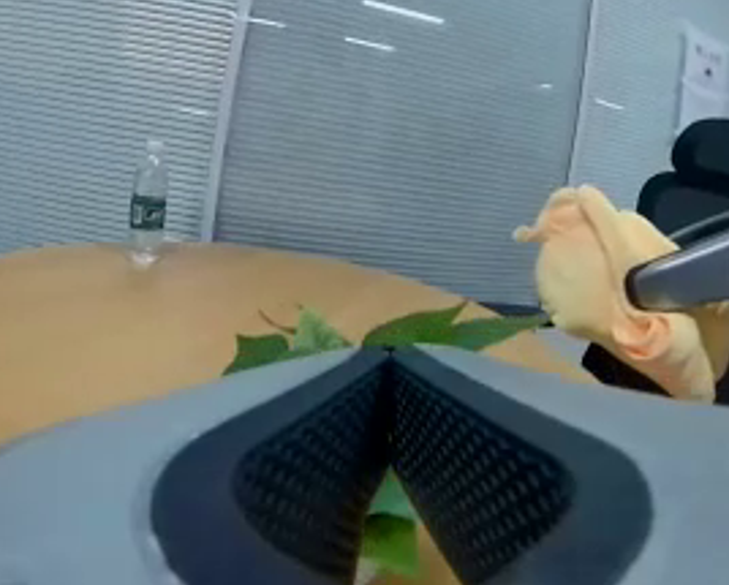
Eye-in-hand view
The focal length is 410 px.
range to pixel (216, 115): 98.4 centimeters
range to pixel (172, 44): 88.9 centimeters
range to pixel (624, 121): 124.2 centimeters
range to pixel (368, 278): 91.6 centimeters
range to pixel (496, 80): 108.7 centimeters
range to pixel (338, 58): 98.0 centimeters
